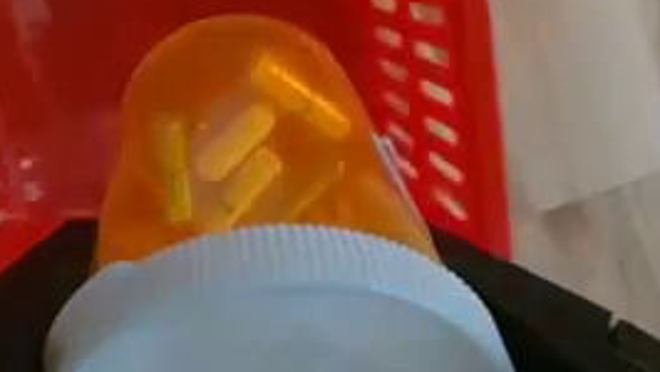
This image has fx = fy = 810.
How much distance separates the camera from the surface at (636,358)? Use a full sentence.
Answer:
The distance from the camera to the surface at (636,358) is 7.5 cm.
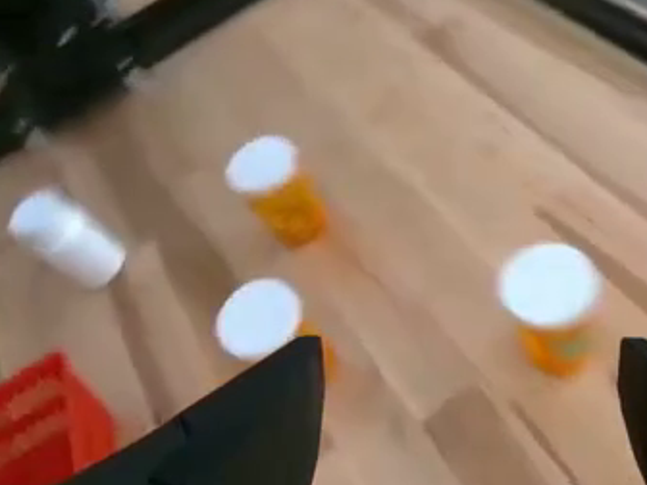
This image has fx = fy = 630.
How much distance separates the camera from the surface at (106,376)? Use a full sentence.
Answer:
The distance from the camera to the surface at (106,376) is 43.6 cm.
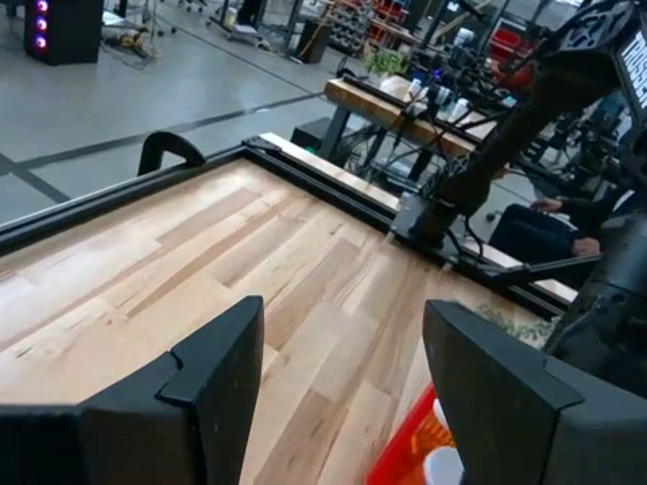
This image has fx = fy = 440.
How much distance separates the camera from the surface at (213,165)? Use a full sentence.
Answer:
The distance from the camera to the surface at (213,165) is 72.6 cm.
